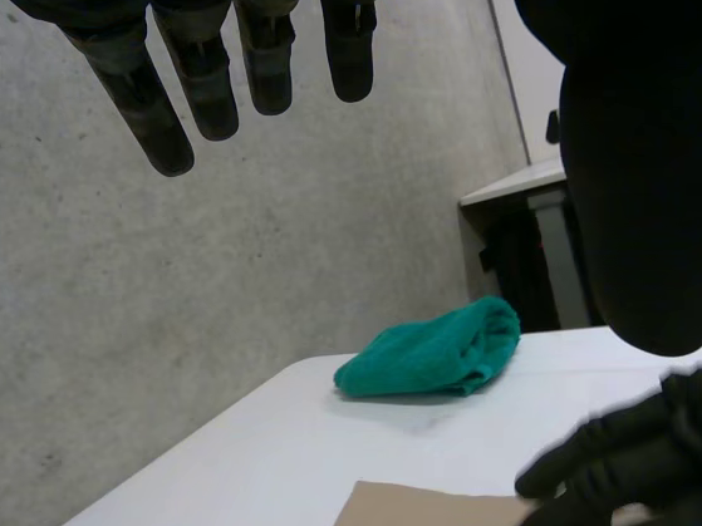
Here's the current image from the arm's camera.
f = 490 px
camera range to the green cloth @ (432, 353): 21.7 inches
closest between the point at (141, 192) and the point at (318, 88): the point at (141, 192)
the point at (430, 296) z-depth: 56.2 inches
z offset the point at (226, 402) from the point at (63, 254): 6.3 inches
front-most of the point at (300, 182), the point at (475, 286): the point at (300, 182)
